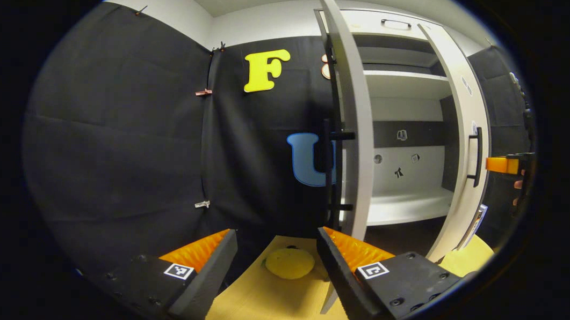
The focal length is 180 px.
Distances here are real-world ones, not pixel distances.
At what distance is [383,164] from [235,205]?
0.85m

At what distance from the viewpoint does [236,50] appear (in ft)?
2.99

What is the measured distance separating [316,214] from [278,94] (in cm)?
80.8

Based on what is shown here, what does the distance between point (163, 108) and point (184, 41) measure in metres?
0.50

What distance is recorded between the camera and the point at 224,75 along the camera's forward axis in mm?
927

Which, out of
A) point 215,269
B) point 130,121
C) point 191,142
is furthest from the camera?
point 191,142

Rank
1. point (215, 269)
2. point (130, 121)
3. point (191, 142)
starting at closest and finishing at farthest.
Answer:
point (215, 269), point (130, 121), point (191, 142)

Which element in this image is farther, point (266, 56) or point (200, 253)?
point (266, 56)

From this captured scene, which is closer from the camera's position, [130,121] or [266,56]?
[130,121]

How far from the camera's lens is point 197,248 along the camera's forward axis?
0.10 meters

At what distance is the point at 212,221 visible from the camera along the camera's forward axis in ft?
3.12

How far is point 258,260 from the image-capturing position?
722mm

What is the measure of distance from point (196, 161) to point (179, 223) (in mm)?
400

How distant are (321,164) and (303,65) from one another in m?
0.66

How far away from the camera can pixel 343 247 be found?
108 mm

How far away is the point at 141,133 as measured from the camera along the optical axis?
519 mm

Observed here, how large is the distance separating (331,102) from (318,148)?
0.959 ft

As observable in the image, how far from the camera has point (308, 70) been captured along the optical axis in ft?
2.80

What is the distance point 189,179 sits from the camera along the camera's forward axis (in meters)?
0.81

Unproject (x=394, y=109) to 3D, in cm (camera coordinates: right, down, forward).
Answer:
(46.1, -23.3, 58.7)

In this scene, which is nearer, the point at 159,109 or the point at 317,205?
the point at 159,109

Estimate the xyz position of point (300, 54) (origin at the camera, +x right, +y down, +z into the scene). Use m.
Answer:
(0.100, -0.716, 0.852)

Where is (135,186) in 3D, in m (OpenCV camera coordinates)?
(-0.605, 0.138, 0.494)
